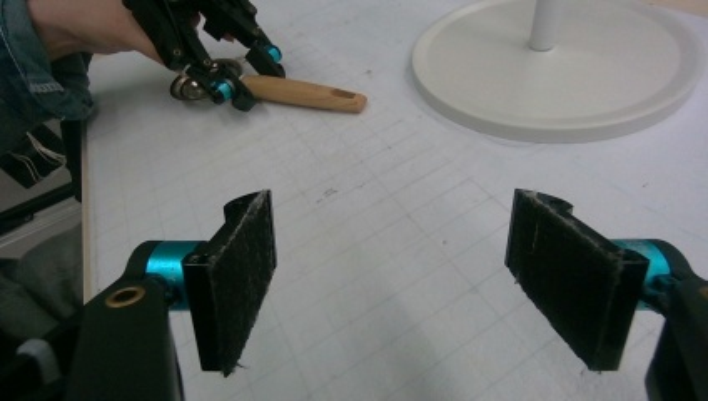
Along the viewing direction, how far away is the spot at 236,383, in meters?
0.176 m.
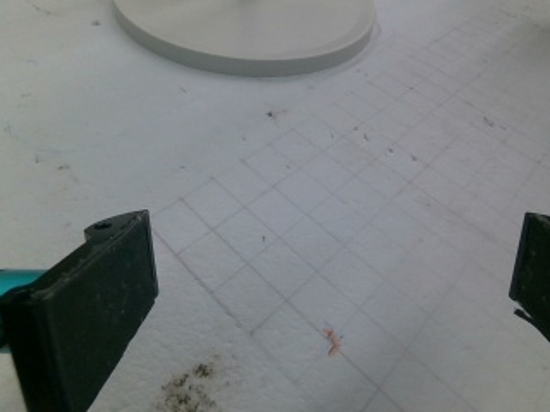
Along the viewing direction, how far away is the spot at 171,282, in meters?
0.156 m.
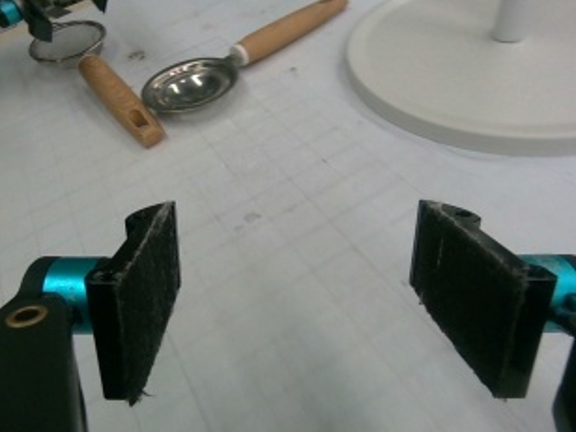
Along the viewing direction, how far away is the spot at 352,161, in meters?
0.235 m.
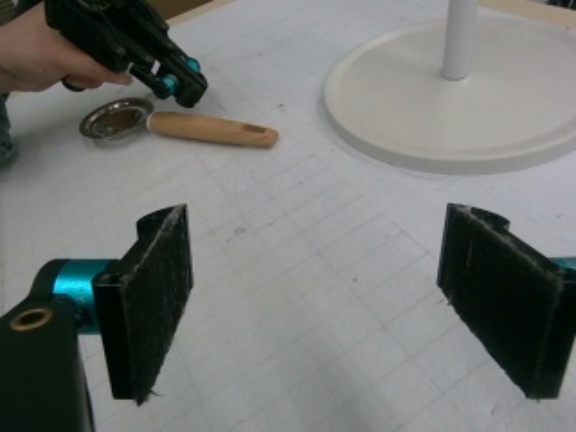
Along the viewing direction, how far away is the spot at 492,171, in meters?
0.249 m.
